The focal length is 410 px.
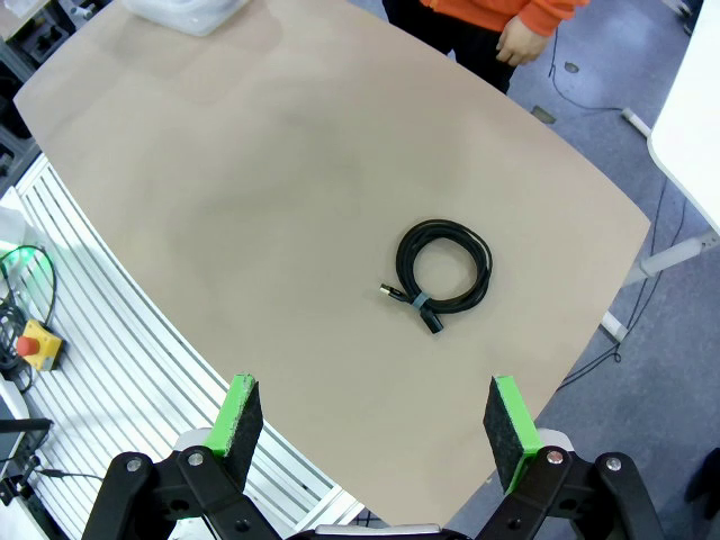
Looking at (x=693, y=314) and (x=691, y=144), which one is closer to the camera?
(x=691, y=144)

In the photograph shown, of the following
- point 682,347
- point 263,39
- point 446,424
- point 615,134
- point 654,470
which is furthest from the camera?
point 615,134

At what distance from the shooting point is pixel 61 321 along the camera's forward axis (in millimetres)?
671

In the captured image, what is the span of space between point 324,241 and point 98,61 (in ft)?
2.12

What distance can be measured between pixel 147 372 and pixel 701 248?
1.20m

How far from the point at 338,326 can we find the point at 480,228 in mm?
233

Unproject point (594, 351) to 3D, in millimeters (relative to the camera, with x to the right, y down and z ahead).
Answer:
(875, 274, 1362)

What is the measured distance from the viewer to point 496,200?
55.0 centimetres

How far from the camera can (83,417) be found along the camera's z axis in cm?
62.8

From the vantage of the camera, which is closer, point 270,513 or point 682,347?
point 270,513

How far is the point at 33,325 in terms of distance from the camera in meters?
0.61

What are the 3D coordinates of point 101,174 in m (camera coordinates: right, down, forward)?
(-0.435, -0.173, 0.574)

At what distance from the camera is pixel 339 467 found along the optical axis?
1.556 feet

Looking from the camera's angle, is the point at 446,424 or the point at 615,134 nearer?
the point at 446,424

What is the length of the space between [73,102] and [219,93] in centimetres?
34.2

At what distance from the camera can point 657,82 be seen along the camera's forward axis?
163.9 centimetres

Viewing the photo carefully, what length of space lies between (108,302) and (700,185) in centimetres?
114.6

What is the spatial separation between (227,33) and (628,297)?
160.4 centimetres

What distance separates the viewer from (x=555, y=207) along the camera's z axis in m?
0.55

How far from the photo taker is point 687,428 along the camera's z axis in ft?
4.15

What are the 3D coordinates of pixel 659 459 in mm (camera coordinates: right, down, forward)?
(1222, 743, 1249)

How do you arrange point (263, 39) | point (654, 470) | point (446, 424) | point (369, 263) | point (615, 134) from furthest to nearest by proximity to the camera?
1. point (615, 134)
2. point (654, 470)
3. point (263, 39)
4. point (369, 263)
5. point (446, 424)

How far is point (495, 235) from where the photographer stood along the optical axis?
539 mm
